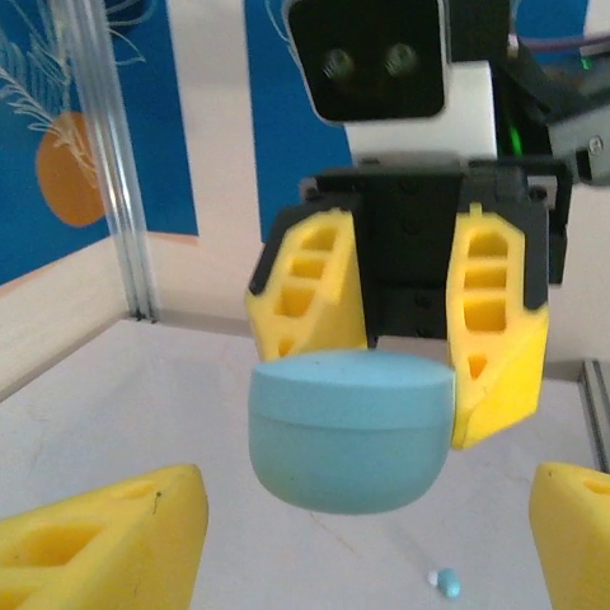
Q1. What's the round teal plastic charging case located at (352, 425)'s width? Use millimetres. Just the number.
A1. 38

